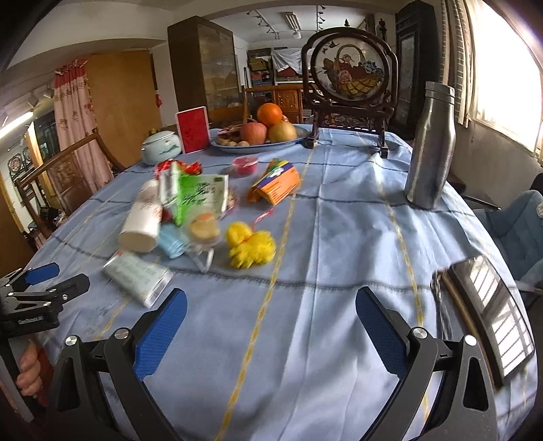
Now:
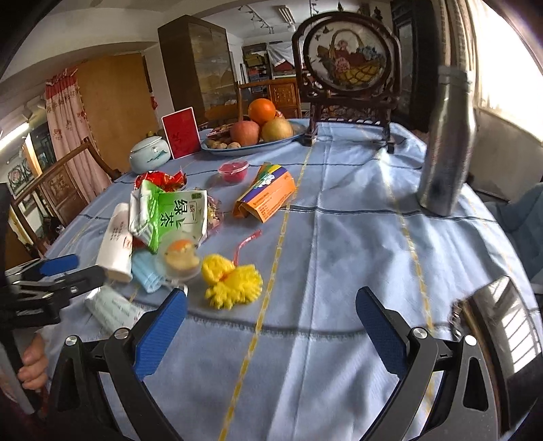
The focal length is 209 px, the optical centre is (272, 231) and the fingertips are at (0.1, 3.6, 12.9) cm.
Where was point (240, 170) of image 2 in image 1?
[251, 164]
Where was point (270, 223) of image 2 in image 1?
[279, 207]
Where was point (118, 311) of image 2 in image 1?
[143, 271]
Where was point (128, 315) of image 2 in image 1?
[153, 275]
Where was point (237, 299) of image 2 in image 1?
[256, 258]
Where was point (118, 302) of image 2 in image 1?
[143, 265]
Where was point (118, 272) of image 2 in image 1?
[147, 236]
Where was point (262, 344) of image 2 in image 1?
[276, 295]
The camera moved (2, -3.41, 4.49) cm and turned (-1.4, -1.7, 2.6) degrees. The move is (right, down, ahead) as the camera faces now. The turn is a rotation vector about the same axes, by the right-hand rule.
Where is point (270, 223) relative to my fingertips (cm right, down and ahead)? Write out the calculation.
Match in image 1: (279, 207)
Lens distortion: small
Without the rotation = (279, 207) rotated by (1.4, 1.7, -2.6) degrees = (284, 201)
Shift in y = 201 - 223 = -22 px
Pixels from centre = 201 - 231 = -30 px
Depth = (focal length * move down - pixels from centre * move ahead) / shift = (209 * (-3.41) - (-30) * 4.49) / (-22) = (-712.69 - (-134.7)) / (-22) = -577.99 / (-22) = 26.3 cm
Right of the camera = (x - centre x) * depth / focal length = (270 - 272) * 26.3 / 209 = -0.3 cm
Down from the camera = (y - centre y) * depth / focal length = (223 - 231) * 26.3 / 209 = -1.0 cm
Offset = (right, down, depth) - fingertips = (-0.3, -1.0, 26.3) - (0.1, 3.6, 12.9) = (-0.4, -4.6, 13.4) cm
If I closed now, would that point be between the fingertips? no
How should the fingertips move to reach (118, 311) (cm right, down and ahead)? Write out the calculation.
Match in image 1: (143, 271)
Lens distortion: too large to triangulate
Estimated depth ~ 15.5 cm
Right of the camera ~ -15.4 cm
Down from the camera ~ 8.0 cm
Offset = (right, down, depth) - fingertips = (-15.4, 8.0, 15.5) - (0.1, 3.6, 12.9) = (-15.5, 4.4, 2.6) cm
If I closed now, would that point be between the fingertips? no
